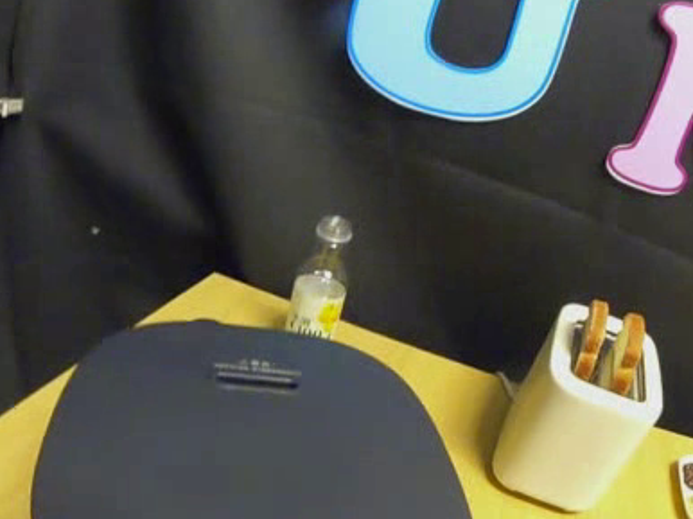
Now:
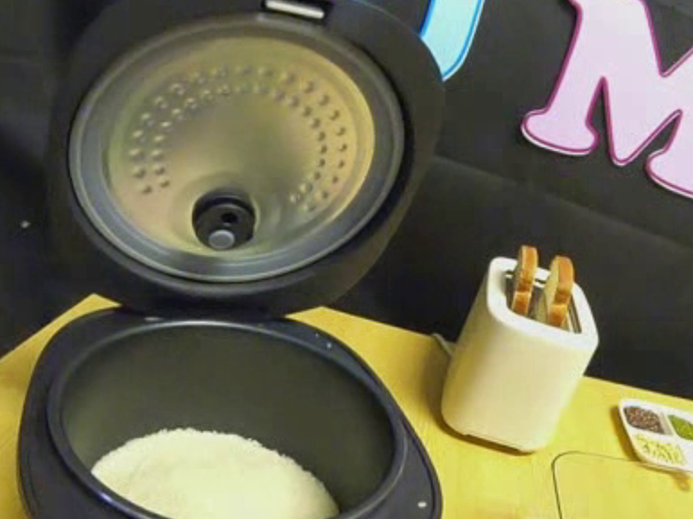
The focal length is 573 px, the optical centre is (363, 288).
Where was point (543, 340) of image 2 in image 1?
[603, 407]
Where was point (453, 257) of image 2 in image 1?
[526, 292]
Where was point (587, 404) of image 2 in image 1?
[646, 463]
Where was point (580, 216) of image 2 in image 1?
[663, 259]
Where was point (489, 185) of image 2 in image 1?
[568, 221]
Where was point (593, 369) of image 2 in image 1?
[660, 421]
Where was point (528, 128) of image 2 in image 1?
[614, 163]
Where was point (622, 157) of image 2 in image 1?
out of view
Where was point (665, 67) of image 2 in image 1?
out of view
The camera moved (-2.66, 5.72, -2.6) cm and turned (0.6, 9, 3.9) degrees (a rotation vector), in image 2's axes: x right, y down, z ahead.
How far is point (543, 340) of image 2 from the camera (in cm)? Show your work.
In image 1: (603, 407)
Lens distortion: too large to triangulate
Depth ≈ 52.5 cm
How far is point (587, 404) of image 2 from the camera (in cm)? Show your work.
In image 1: (646, 463)
Lens distortion: too large to triangulate
Depth ≈ 72.1 cm
